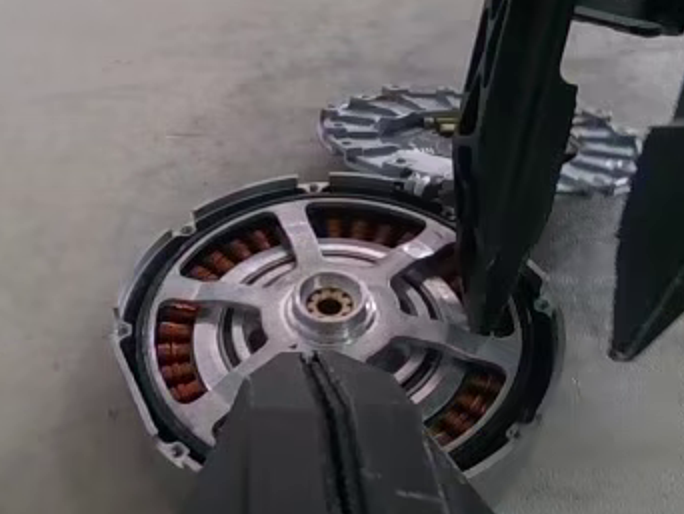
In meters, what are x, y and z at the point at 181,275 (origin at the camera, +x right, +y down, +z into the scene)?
(-0.036, 0.004, 0.176)

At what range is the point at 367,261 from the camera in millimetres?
190

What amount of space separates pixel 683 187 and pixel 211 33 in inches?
8.13

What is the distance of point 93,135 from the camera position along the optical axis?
0.265m

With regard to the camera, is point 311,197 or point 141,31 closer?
point 311,197

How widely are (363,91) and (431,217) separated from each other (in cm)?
9.6

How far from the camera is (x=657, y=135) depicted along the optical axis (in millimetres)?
177

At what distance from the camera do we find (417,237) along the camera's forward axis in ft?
0.630

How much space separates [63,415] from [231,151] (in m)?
0.110

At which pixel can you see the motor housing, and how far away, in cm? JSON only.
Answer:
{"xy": [193, 329], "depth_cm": 16.8}

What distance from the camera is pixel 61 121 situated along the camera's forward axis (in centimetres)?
27.1

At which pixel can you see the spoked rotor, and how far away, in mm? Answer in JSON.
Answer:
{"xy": [329, 303], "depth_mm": 171}

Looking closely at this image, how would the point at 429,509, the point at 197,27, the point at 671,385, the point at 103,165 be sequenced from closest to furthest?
the point at 429,509
the point at 671,385
the point at 103,165
the point at 197,27

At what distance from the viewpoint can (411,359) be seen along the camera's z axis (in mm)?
164

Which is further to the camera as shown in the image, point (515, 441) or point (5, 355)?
point (5, 355)

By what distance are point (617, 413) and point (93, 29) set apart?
0.252m

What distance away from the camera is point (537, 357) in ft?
0.562

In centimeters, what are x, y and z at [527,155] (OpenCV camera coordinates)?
(3.5, -1.9, 16.0)

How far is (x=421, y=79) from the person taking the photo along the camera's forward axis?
0.285m

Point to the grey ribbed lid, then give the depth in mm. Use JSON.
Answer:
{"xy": [391, 131], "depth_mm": 240}
